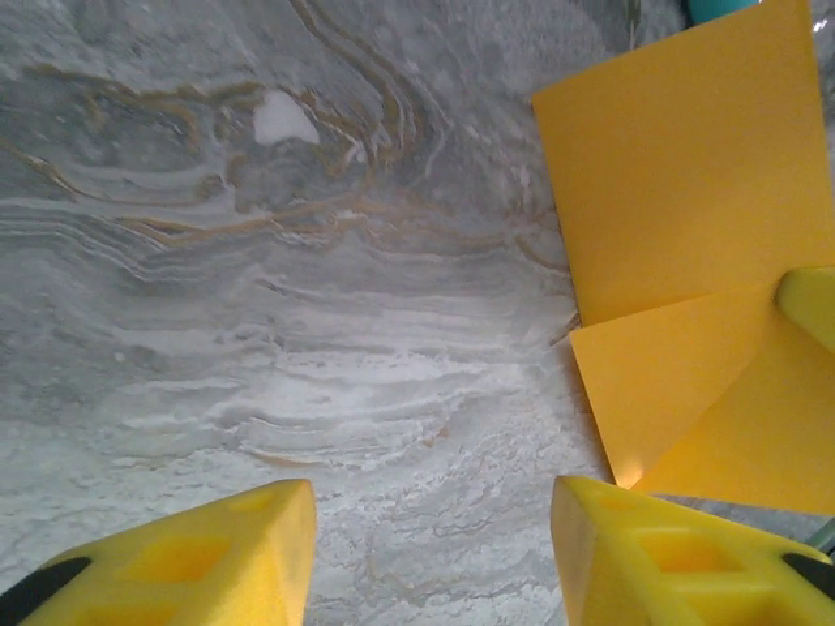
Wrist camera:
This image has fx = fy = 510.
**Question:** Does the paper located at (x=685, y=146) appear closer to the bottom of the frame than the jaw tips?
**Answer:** No

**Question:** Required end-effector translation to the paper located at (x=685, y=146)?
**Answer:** Right by 9.9cm, up by 4.5cm, forward by 13.9cm

